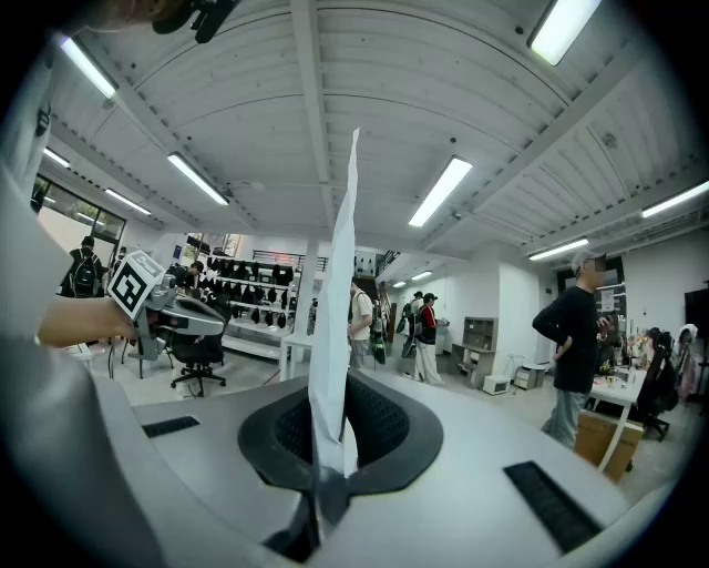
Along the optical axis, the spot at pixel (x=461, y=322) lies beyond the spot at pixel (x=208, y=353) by 6.2 ft.
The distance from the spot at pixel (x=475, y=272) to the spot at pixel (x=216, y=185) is 17.1 ft.
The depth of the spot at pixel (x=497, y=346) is 7.7 ft.
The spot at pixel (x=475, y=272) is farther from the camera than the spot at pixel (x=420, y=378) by 1.5 ft.
